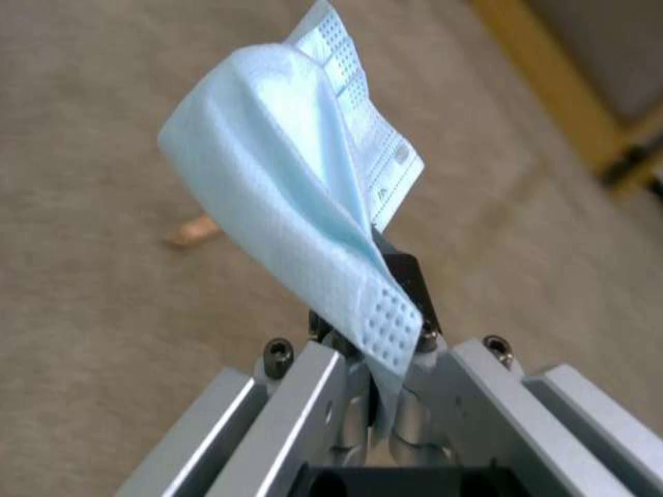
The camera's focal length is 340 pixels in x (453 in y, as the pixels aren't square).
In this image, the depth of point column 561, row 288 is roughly 54.1 centimetres.
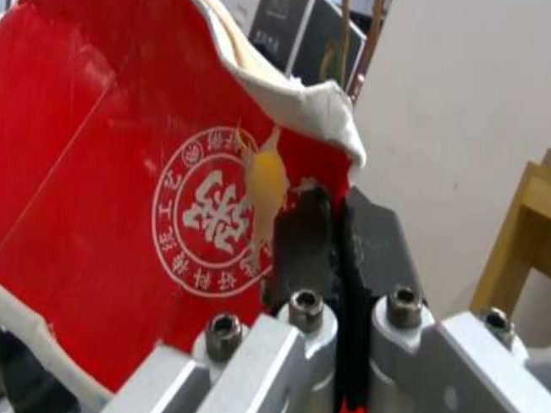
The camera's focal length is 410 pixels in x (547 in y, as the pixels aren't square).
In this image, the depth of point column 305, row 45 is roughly 275.4 centimetres.
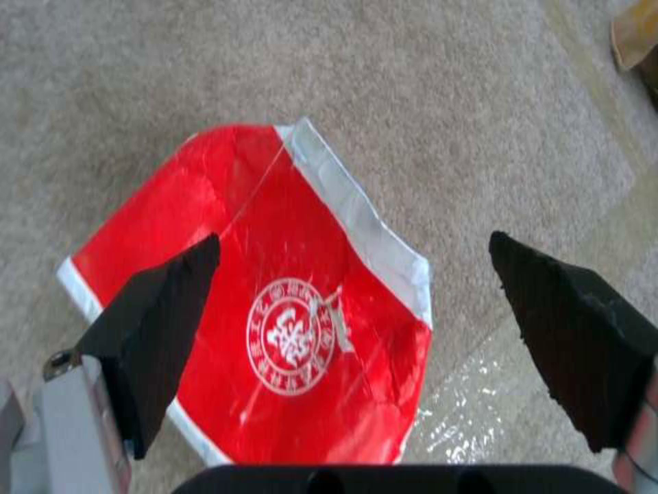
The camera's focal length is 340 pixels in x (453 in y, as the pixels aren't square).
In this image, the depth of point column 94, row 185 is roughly 17.1 centimetres.
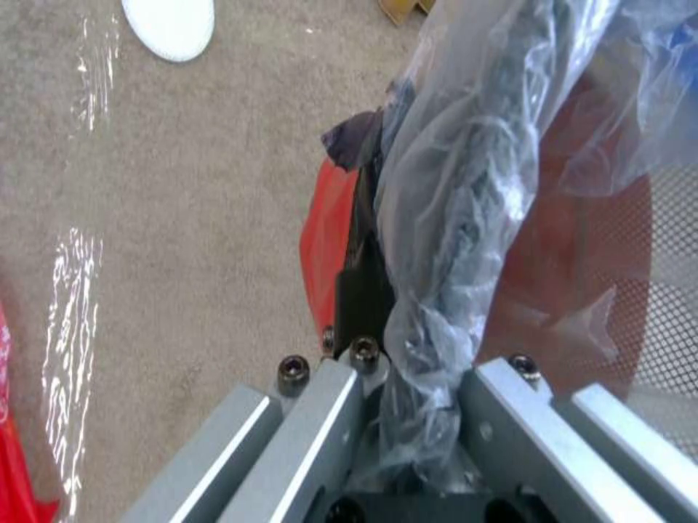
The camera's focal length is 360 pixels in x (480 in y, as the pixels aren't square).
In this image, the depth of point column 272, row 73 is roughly 48.5 centimetres.
